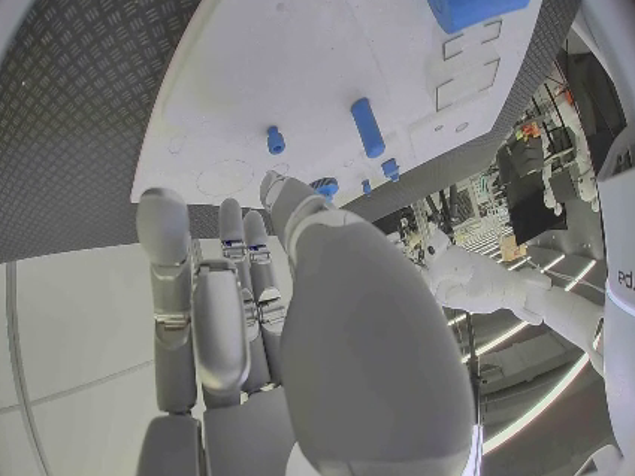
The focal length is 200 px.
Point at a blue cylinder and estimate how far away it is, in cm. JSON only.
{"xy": [362, 112], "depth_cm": 14.1}
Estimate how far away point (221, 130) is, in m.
0.139
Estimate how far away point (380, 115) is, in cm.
17.5
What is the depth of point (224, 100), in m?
0.114
